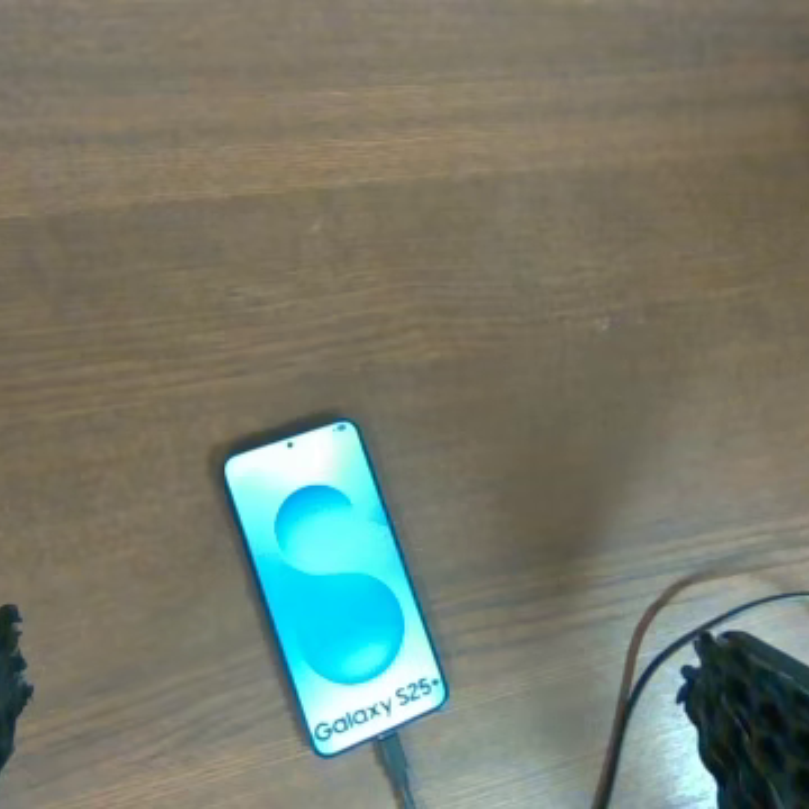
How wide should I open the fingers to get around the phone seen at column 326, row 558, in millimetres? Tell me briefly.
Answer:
The phone seen at column 326, row 558 measures 72 millimetres across.
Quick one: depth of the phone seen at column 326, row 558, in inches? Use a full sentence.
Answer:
Relative to the camera, the phone seen at column 326, row 558 sits at a depth of 14.6 inches.
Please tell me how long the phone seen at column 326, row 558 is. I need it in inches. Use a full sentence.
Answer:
The longest measurement of the phone seen at column 326, row 558 is around 6.2 inches.
